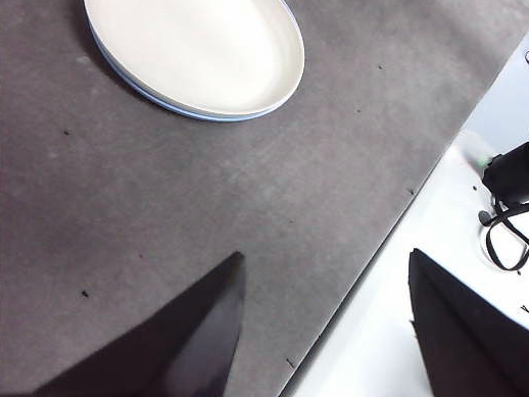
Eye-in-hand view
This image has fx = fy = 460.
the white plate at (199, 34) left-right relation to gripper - Left.
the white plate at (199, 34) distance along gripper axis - 14 inches.
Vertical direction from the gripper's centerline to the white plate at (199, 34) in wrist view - Up.
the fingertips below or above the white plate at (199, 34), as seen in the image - Below.
